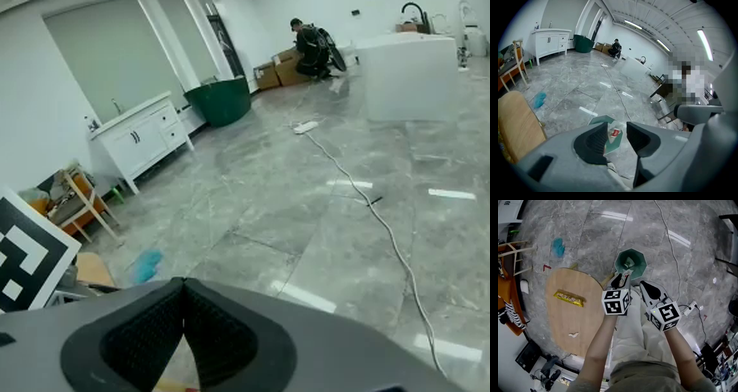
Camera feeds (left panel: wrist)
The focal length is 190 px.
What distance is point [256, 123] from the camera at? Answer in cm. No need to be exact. 232 centimeters.
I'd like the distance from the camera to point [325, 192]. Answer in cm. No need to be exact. 105 centimeters.
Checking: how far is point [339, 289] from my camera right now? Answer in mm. 652 millimeters.
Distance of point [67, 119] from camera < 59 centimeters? No.
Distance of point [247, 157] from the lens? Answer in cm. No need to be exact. 167 centimeters.
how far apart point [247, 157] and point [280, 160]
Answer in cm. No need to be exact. 33 centimeters.
